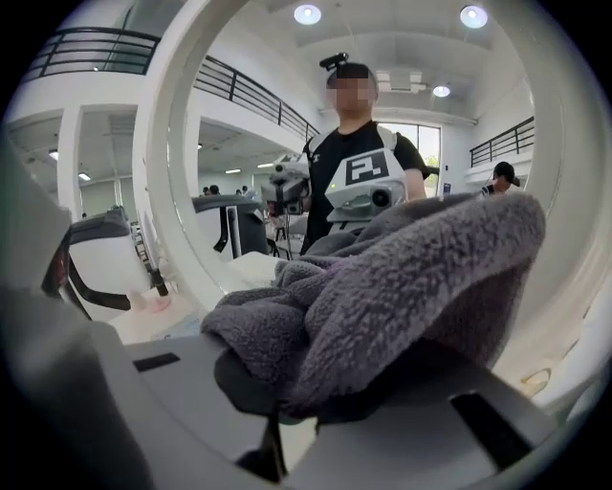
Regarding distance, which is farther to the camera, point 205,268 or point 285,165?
point 285,165

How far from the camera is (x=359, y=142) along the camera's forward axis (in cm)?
41.3

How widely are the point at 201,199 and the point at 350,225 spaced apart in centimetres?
81.2

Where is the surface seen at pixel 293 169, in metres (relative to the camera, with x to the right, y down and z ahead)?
(-0.037, -0.179, 0.326)

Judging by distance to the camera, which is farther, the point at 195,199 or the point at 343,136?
the point at 195,199

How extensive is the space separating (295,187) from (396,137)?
39.6 cm

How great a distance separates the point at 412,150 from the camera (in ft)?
1.15

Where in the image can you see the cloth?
[382, 287]

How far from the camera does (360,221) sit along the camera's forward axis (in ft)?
0.50

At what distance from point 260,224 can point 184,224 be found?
0.89 metres

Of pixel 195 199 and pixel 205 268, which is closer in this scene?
pixel 205 268

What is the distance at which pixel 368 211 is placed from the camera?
0.14m

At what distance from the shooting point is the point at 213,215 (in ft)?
2.31

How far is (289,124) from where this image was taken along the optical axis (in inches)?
132.20

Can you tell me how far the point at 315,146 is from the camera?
1.664 feet

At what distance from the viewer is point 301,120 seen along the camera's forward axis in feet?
12.12

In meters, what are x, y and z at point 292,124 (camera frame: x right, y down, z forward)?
(-0.470, -3.397, 3.441)

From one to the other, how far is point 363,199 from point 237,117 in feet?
10.77
